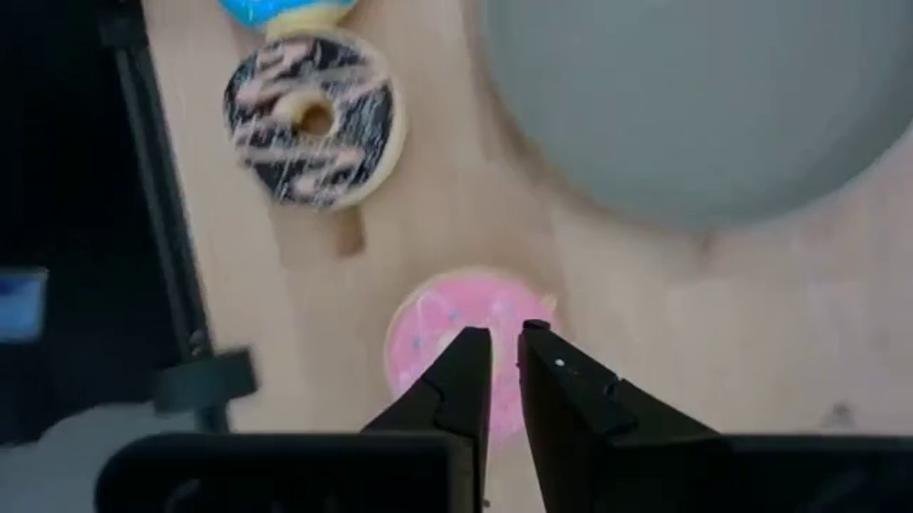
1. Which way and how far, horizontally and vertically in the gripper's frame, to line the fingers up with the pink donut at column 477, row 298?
Left: 0.3 centimeters, then down: 3.5 centimeters
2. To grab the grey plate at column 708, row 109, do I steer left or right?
Right
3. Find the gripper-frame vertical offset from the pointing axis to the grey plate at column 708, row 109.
Up: 4.6 centimeters
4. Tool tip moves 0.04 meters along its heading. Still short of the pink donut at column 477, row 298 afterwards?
Yes
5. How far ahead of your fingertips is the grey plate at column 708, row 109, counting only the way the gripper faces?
12.9 centimeters
